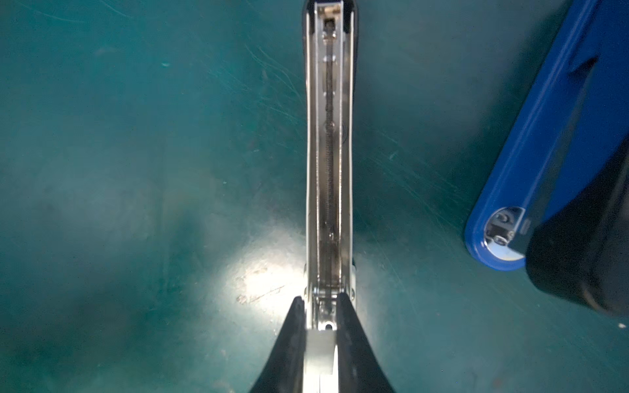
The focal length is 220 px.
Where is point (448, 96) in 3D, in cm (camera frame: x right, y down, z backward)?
(7.5, -4.5, -12.6)

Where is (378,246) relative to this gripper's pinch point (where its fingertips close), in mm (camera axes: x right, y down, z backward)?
(39, -13, -41)

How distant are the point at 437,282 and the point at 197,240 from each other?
15.4cm

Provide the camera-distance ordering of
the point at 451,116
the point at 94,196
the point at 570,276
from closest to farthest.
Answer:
the point at 570,276 → the point at 451,116 → the point at 94,196

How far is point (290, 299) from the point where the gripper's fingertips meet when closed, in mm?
55

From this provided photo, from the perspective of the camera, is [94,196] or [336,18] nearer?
[336,18]

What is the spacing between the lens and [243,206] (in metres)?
0.140

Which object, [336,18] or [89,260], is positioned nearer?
[336,18]

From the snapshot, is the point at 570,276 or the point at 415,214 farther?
the point at 415,214

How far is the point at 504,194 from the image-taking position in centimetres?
12.1

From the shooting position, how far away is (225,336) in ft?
0.484

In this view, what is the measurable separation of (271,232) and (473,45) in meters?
0.155

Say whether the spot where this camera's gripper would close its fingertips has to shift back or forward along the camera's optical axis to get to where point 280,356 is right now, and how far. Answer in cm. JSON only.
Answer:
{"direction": "back", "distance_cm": 3.2}

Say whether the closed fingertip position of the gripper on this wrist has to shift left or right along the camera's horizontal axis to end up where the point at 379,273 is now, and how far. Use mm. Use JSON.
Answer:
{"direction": "right", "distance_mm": 40}

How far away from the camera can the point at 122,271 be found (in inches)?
5.89

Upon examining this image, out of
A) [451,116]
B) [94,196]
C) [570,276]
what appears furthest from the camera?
[94,196]

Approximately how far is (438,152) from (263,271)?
0.419ft

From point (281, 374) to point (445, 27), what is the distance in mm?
165

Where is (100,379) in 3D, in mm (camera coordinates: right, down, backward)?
(-154, 133, -157)

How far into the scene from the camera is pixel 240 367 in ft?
0.486

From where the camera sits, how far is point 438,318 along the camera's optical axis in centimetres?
13.6

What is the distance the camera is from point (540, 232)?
0.305 feet

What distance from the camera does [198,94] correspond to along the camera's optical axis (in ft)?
0.449

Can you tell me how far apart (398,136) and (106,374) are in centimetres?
25.1

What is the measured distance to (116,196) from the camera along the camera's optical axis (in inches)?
5.75

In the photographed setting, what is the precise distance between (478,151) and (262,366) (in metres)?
0.186

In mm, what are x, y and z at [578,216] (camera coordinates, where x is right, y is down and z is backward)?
(97, 13, -82)
